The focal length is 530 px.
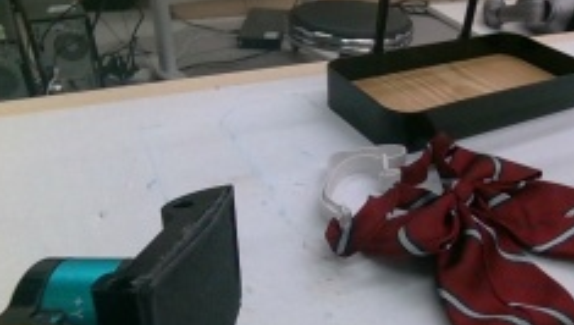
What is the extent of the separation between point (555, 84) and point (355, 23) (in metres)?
0.959

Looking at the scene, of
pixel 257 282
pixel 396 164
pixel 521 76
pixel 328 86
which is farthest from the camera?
pixel 521 76

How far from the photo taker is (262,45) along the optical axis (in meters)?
2.298

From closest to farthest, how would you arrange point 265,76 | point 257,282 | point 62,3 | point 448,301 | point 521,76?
point 448,301 < point 257,282 < point 521,76 < point 265,76 < point 62,3

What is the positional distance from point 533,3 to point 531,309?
2.487 meters

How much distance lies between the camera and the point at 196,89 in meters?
0.455

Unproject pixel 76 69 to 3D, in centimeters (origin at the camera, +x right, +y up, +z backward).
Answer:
(-58.1, 25.8, -160.0)

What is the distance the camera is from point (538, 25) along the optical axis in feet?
7.663

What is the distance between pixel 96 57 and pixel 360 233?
1.507 meters

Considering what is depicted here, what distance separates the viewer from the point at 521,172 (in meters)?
0.295

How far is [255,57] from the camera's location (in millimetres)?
2216

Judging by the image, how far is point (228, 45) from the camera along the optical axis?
2321 millimetres

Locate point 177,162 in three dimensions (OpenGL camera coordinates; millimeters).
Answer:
(-63, 0, -325)

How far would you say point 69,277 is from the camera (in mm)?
81

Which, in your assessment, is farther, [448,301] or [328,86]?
[328,86]

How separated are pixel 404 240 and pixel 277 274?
60 millimetres

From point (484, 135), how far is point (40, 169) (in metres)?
0.279

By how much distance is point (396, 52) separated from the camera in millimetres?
419

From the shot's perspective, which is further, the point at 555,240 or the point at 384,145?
the point at 384,145

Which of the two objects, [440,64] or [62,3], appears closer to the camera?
[440,64]

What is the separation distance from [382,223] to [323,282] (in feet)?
0.129

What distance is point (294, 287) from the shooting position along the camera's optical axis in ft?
0.780

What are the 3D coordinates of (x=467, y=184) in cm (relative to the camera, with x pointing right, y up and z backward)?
(9.8, -1.2, -27.7)
